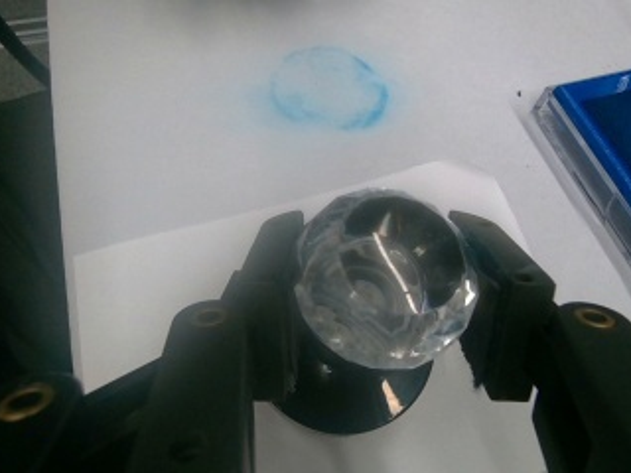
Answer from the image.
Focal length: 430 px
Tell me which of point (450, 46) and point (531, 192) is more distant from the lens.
Point (450, 46)
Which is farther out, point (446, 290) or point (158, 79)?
Point (158, 79)
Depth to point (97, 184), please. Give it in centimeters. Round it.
Roughly 16 cm
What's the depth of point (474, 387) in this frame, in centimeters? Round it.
Roughly 13 cm
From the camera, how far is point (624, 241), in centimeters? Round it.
Roughly 15 cm
